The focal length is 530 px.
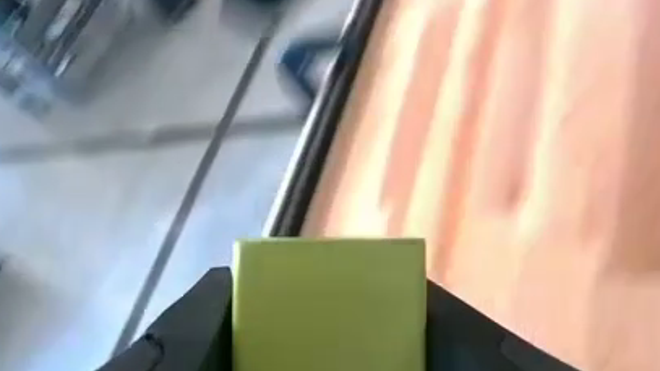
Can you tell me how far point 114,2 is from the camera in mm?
3802

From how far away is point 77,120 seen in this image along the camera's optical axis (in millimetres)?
3292

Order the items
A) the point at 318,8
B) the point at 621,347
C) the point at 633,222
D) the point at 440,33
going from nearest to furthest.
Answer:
the point at 621,347 < the point at 633,222 < the point at 440,33 < the point at 318,8

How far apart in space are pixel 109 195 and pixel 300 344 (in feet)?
8.893

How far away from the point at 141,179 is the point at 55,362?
917mm

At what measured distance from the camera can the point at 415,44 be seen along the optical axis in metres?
0.554

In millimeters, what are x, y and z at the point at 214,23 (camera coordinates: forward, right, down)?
(3081, -686, -960)

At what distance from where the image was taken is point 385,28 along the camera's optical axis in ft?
1.955

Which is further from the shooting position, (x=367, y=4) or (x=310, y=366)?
(x=367, y=4)

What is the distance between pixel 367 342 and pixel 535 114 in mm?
396

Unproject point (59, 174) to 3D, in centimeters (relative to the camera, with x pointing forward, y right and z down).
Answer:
(298.4, -162.8, -7.1)

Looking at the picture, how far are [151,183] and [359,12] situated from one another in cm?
200.1

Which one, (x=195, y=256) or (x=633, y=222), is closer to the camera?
(x=633, y=222)

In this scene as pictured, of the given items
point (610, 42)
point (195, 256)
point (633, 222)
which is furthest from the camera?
point (195, 256)

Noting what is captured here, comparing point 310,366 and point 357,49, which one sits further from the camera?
point 357,49

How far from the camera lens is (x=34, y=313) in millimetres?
2269

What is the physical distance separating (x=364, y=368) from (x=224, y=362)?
0.022 meters

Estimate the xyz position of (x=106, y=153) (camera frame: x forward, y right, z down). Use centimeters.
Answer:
(282.2, -125.5, -18.4)

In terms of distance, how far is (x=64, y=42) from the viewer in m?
3.517

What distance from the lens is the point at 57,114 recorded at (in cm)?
352.3

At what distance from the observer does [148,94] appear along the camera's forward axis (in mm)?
2978

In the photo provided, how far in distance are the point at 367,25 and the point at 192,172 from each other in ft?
5.966

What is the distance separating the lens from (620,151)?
0.382 metres
